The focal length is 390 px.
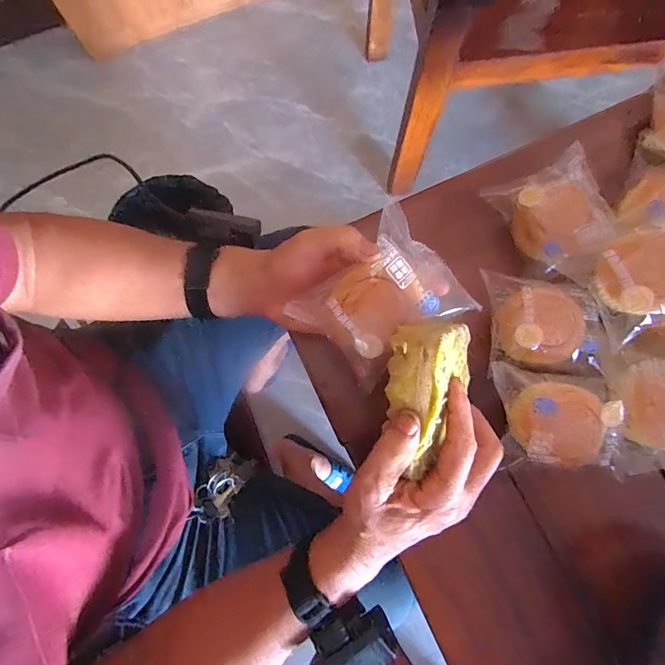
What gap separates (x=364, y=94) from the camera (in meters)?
1.209

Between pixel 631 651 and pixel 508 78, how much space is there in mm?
901

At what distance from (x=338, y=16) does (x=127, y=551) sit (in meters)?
1.525

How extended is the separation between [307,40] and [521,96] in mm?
705

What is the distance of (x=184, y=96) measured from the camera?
47.05 inches

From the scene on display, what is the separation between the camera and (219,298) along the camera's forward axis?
0.360 meters

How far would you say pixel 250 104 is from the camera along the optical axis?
121.7cm

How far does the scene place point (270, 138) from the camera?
1.210 m

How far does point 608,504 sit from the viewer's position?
45.5 centimetres

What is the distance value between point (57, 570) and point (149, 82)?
138.6cm

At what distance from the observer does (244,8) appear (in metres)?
1.261

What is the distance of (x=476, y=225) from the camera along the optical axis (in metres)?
0.401

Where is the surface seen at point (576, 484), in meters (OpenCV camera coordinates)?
(0.305, 0.190, 0.486)

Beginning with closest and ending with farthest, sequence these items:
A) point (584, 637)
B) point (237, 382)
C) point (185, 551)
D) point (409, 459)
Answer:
point (409, 459) → point (584, 637) → point (185, 551) → point (237, 382)

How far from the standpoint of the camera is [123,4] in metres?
1.210

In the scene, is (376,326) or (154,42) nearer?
(376,326)

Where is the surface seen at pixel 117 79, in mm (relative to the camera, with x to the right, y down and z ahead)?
(-673, -794, 1218)

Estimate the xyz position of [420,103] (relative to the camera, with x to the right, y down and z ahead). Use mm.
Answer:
(186, -484, 823)

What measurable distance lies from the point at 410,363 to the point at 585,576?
1.224ft

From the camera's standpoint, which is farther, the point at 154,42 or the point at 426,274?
the point at 154,42

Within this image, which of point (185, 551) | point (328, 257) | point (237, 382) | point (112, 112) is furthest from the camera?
point (112, 112)

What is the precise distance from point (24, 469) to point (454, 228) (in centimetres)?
42.0

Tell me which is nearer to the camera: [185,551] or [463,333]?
[463,333]
